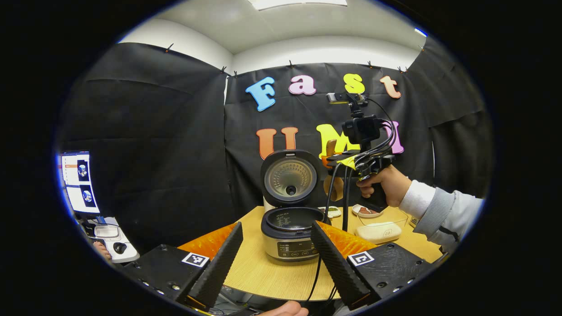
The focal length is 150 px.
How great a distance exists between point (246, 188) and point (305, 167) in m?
0.72

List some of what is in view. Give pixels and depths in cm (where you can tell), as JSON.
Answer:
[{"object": "monitor", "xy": [77, 183]}, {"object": "wooden spoon", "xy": [337, 192]}, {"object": "round wooden table", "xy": [268, 274]}, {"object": "mouse", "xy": [119, 246]}, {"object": "white lidded container", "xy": [379, 231], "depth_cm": 39.8}, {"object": "rice cooker", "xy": [290, 237], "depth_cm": 32.7}]

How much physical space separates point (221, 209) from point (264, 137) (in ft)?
2.37

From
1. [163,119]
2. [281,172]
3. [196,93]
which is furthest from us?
[196,93]

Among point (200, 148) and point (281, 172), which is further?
point (200, 148)

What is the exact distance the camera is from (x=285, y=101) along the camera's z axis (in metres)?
1.10

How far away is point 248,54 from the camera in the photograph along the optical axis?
5.246ft

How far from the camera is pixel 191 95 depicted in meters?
0.81

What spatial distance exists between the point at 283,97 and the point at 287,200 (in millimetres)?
937

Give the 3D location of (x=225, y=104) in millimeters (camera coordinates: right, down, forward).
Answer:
(-482, -534, 1124)

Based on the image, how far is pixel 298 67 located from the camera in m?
1.07

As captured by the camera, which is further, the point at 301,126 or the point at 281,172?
the point at 301,126

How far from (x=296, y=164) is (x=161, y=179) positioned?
797mm

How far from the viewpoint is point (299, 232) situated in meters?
0.35

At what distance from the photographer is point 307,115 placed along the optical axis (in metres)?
1.07

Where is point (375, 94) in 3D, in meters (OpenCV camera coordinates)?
(0.811, -0.631, 0.937)

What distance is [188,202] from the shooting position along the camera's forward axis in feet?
2.54

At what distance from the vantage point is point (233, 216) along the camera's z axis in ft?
3.49
